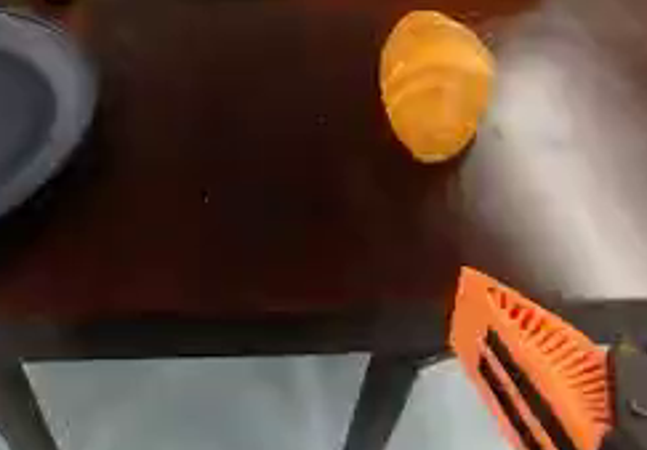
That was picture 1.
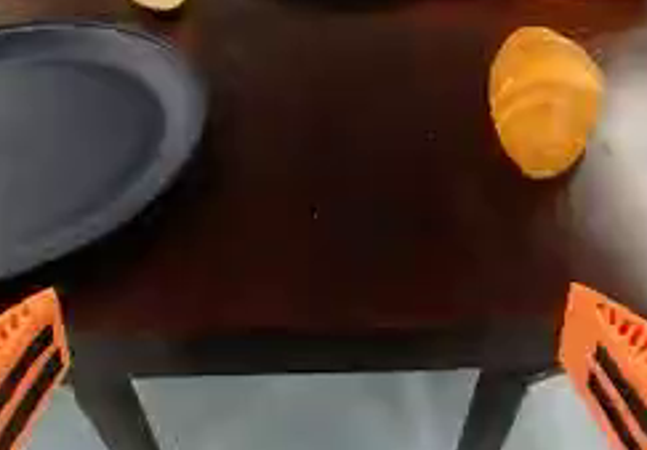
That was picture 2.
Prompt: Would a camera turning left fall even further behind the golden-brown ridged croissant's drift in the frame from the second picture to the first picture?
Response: no

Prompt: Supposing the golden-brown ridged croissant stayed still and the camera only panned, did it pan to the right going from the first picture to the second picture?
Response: no

